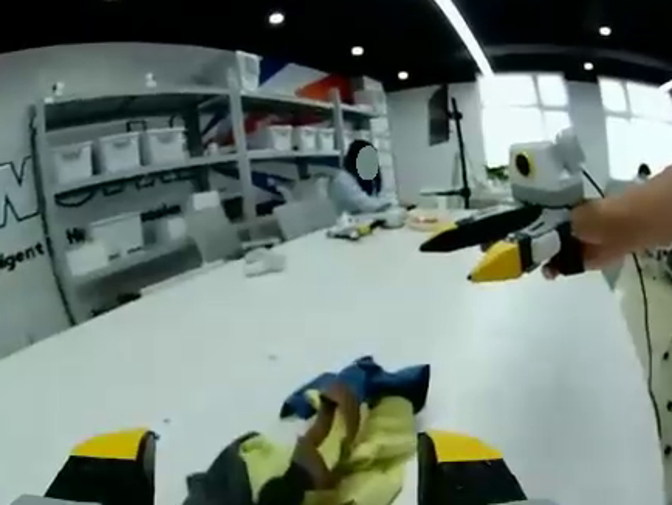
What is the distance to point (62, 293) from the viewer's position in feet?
5.825

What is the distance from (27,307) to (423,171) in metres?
5.576

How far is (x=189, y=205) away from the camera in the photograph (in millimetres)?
2262

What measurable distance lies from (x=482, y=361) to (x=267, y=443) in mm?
330

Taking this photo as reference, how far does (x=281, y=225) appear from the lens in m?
1.452

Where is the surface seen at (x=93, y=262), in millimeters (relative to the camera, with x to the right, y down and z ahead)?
(-1419, 26, 1557)

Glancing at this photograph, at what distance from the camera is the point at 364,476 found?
9.74 inches

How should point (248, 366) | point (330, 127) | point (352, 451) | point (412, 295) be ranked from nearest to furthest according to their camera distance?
point (352, 451) → point (248, 366) → point (412, 295) → point (330, 127)

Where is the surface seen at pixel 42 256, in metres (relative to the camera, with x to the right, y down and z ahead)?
(-2.064, -0.036, 1.646)

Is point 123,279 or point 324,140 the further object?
point 324,140

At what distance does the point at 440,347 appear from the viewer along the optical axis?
489mm

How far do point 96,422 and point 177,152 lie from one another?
205.3 cm

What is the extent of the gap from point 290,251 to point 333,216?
0.628 metres

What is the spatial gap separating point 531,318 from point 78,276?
6.784 ft

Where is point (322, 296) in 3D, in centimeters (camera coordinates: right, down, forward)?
(-3.0, 10.1, 74.7)

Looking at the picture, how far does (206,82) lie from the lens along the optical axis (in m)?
2.651

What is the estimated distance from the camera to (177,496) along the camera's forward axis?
231 mm

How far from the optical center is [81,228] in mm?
1911

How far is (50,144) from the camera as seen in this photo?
1.642 m

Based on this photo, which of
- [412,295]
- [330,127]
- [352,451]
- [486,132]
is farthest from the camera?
[486,132]

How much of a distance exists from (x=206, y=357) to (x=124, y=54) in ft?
9.791

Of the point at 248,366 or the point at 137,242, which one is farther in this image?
the point at 137,242

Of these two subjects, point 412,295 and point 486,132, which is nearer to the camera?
point 412,295
